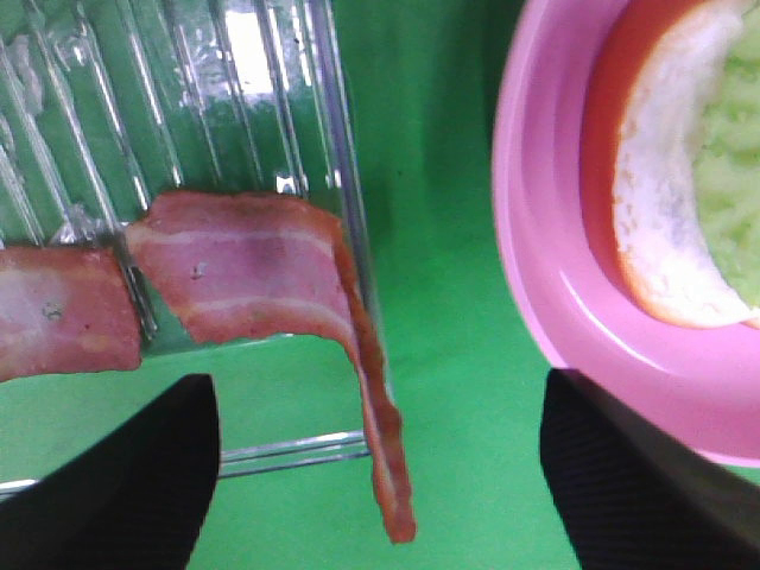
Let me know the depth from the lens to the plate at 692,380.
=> 19 centimeters
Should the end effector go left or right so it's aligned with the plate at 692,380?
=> Right
